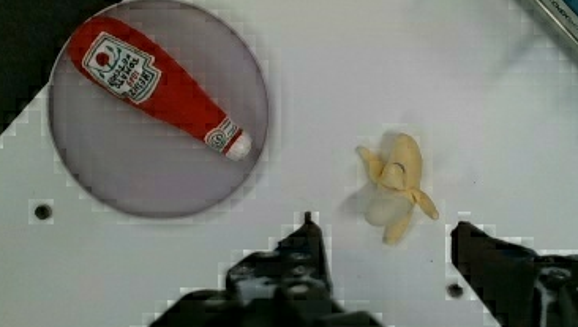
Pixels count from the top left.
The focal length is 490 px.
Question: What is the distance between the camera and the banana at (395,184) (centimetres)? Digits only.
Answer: 54.8

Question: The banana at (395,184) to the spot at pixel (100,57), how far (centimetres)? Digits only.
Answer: 34.0

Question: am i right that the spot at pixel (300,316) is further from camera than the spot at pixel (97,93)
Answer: no

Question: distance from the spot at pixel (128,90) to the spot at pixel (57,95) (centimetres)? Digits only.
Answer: 9.4

